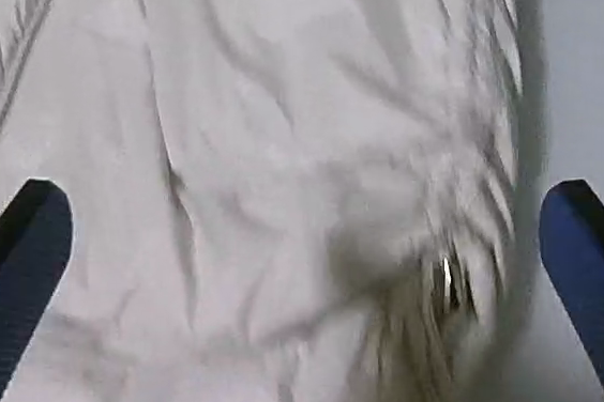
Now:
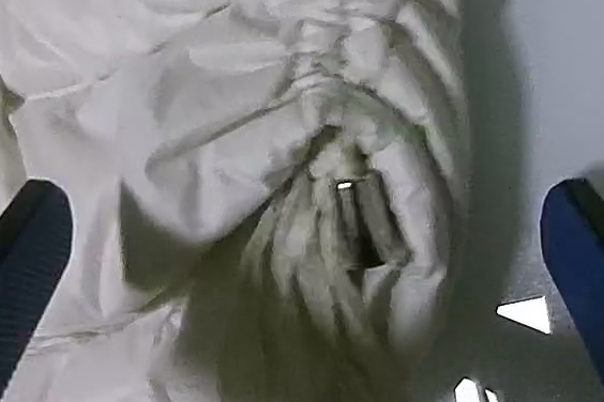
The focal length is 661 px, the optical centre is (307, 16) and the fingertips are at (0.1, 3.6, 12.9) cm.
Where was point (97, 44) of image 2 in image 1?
[274, 160]
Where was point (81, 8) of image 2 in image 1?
[262, 132]
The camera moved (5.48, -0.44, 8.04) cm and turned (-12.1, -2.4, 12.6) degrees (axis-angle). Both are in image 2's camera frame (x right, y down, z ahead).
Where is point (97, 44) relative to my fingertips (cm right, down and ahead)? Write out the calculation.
Same point in image 1: (274, 160)
Lens distortion: small
With the camera's turn undone = (274, 160) rotated by (12.1, 2.4, -12.6) degrees = (318, 20)
Parallax in x = 318 − 97 = 221 px
Pixels from centre = 318 − 307 = 11 px
Depth = (focal length × move right − pixels from centre × move ahead) / parallax = (661 × 5.48 − 11 × 8.04) / 221 = (3622.28 − 88.44) / 221 = 3533.84 / 221 = 16.0 cm
Right of the camera ≈ -5.3 cm
Down from the camera ≈ 0.7 cm
Offset = (right, down, depth) − fingertips = (-5.3, 0.7, 16.0) − (0.1, 3.6, 12.9) = (-5.4, -2.9, 3.1) cm
Is that point where the fingertips would close? no
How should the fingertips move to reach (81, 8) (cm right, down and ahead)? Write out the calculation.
Same point in image 1: (262, 132)
Lens distortion: small
With the camera's turn undone = (262, 132) rotated by (12.1, 2.4, -12.6) degrees = (301, -4)
Parallax in x = 301 − 81 = 220 px
Pixels from centre = 301 − 307 = -6 px
Depth = (focal length × move right − pixels from centre × move ahead) / parallax = (661 × 5.48 − (-6) × 8.04) / 220 = (3622.28 − (-48.24)) / 220 = 3670.52 / 220 = 16.7 cm
Right of the camera ≈ -5.9 cm
Down from the camera ≈ -0.2 cm
Offset = (right, down, depth) − fingertips = (-5.9, -0.2, 16.7) − (0.1, 3.6, 12.9) = (-6.0, -3.8, 3.8) cm
Is that point where the fingertips would close? no
